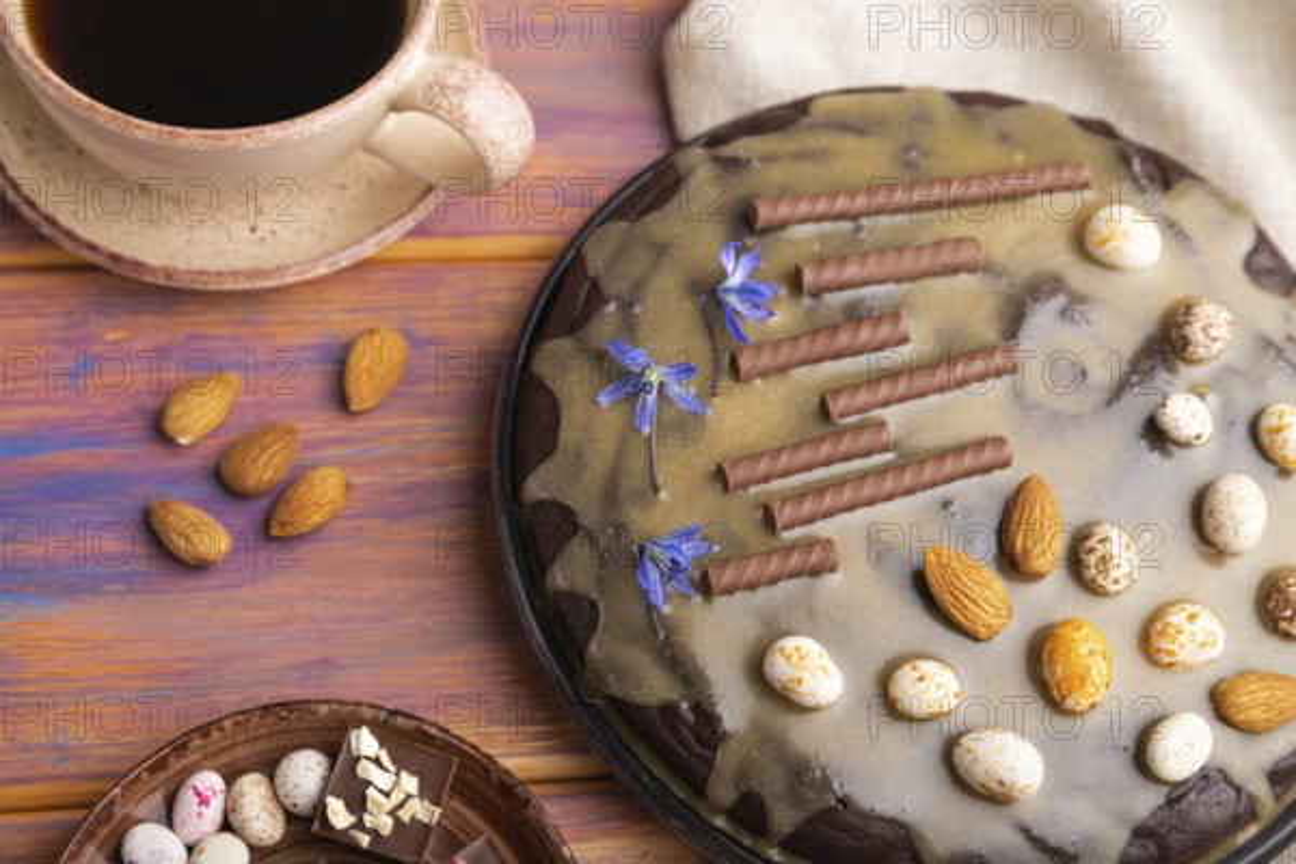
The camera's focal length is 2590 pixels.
<question>From the image, estimate how long the chocolate stick at (916, 197) really is. (in centimetres)</question>
<answer>I'd say 8.0 cm.</answer>
<question>From the image, estimate how long the whole almond at (1033, 530) really is. (in centimetres)</question>
<answer>My estimate is 2.3 cm.</answer>
<question>How distant is the whole almond at (1033, 530) from the chocolate stick at (916, 197), in centimetres?</question>
<answer>Roughly 8.4 cm.</answer>
<question>What gripper opening do I need for the whole almond at (1033, 530), in centimetres?</question>
<answer>Probably around 1.4 cm.</answer>
<question>How wide does the chocolate stick at (916, 197) measure, in centimetres?</question>
<answer>It measures about 0.7 cm.</answer>
<question>What's the actual width across the white speckled candy egg at (999, 765), in centimetres?</question>
<answer>I'd put it at 1.5 cm.</answer>
